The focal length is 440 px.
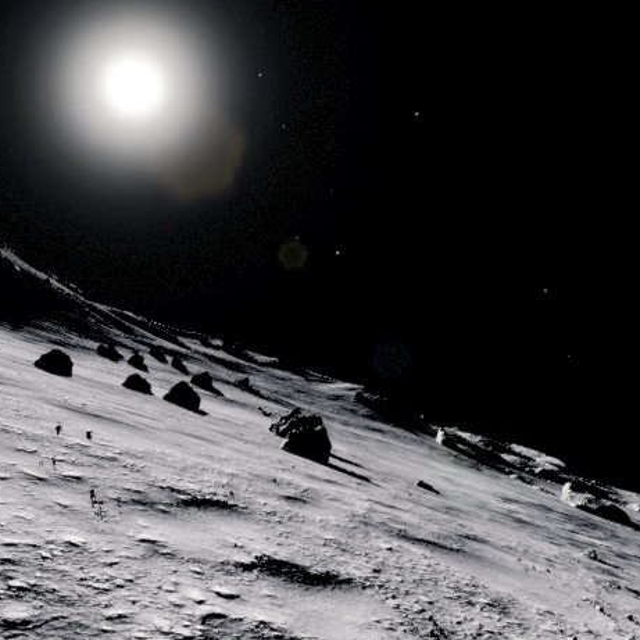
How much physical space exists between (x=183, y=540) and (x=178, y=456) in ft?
8.13

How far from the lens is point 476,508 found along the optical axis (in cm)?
1267

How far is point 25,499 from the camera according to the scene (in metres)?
2.19

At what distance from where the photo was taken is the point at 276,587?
2.07 metres

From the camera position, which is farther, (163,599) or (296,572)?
(296,572)

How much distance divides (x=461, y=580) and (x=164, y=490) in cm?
221

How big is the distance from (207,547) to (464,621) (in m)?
1.42

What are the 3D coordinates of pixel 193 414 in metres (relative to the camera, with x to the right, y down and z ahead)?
(-3.62, 2.74, 13.09)

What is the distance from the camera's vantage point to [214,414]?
17.3 meters

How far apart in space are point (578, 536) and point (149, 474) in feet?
60.0

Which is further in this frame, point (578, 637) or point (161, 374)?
point (161, 374)

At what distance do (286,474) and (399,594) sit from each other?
3.60 metres

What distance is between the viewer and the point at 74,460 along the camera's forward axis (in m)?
3.17

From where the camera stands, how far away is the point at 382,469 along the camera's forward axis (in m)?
16.9

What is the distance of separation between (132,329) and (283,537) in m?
71.6

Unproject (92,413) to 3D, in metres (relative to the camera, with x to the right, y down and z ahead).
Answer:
(-2.84, 1.17, 5.73)

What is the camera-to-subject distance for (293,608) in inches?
75.1

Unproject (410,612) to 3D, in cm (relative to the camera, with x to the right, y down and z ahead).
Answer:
(46, 148, 229)

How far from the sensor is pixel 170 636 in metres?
1.43

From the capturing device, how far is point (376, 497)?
673cm

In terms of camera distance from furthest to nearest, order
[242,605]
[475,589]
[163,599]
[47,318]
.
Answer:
[47,318] > [475,589] > [242,605] > [163,599]

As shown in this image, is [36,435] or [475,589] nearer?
[475,589]

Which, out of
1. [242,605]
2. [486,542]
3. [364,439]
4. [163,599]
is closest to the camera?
[163,599]
